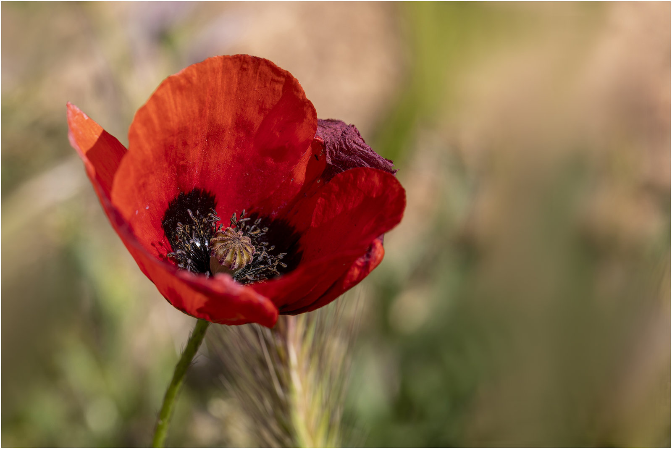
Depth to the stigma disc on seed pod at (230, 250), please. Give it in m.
From where the picture was taken, the stigma disc on seed pod at (230, 250) is about 0.131 m away.
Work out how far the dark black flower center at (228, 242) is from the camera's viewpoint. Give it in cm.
Relative to the camera, the dark black flower center at (228, 242) sits at a depth of 13.2 cm.
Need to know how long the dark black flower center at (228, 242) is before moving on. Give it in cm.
At its longest, the dark black flower center at (228, 242) measures roughly 2.5 cm.
